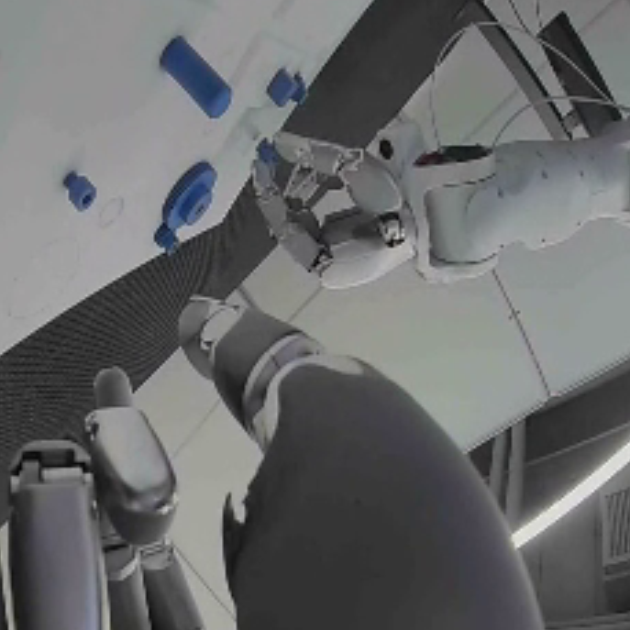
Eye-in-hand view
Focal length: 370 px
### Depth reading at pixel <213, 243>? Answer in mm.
600 mm.

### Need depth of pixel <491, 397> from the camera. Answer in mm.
1450 mm.

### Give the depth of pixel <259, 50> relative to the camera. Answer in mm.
268 mm.

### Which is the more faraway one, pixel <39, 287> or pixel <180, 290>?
Pixel <180, 290>.

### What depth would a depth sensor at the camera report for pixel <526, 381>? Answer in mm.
1454 mm.

